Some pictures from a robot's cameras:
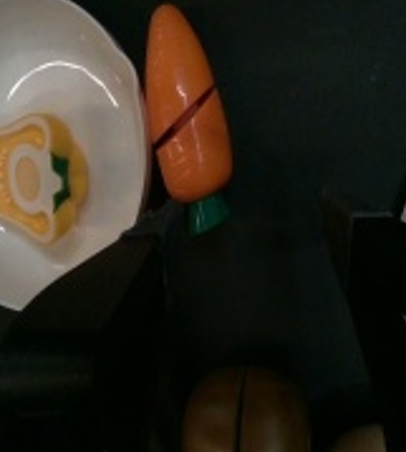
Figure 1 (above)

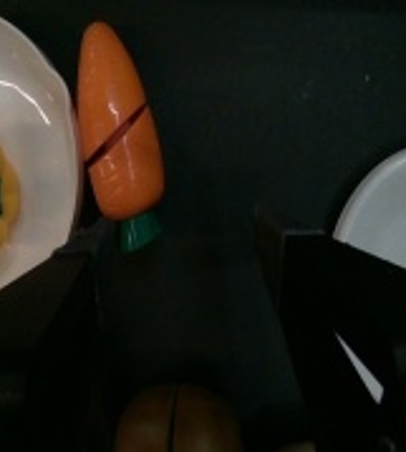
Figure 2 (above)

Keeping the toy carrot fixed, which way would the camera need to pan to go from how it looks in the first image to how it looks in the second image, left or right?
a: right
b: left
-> a
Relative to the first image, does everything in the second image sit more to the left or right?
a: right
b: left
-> b
